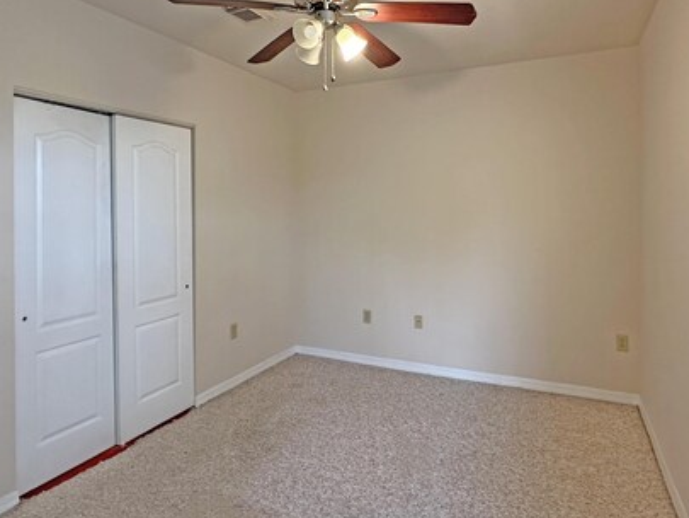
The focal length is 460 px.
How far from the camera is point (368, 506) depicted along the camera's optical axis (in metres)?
2.30

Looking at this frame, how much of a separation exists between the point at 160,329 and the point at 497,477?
215cm

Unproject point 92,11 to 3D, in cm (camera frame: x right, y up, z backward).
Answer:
(-137, 136, -239)

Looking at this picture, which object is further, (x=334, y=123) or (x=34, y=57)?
(x=334, y=123)

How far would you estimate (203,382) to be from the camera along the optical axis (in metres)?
3.43

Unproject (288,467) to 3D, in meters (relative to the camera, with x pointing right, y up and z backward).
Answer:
(-0.29, -1.07, -2.62)

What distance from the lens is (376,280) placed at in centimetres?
406

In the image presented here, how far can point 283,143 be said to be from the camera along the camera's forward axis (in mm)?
4060

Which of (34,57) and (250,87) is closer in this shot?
(34,57)

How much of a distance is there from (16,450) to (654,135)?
3655 millimetres

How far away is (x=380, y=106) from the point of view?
12.6ft

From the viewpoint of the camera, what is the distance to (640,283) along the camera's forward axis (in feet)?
10.3

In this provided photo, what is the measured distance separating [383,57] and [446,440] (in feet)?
7.24

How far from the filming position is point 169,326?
10.3 ft

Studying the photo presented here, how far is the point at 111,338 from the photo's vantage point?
2.82 m

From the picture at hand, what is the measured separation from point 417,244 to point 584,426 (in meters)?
1.68

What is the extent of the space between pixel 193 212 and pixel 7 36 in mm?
1452

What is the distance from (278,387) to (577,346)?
87.5 inches

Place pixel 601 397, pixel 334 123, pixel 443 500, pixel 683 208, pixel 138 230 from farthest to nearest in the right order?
pixel 334 123, pixel 601 397, pixel 138 230, pixel 443 500, pixel 683 208

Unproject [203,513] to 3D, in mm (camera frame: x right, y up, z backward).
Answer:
(-632, -1119, -2271)

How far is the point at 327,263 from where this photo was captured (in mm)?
4259

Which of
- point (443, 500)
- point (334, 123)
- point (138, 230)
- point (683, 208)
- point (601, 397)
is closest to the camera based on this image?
point (683, 208)

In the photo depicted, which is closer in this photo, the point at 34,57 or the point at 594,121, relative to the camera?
the point at 34,57
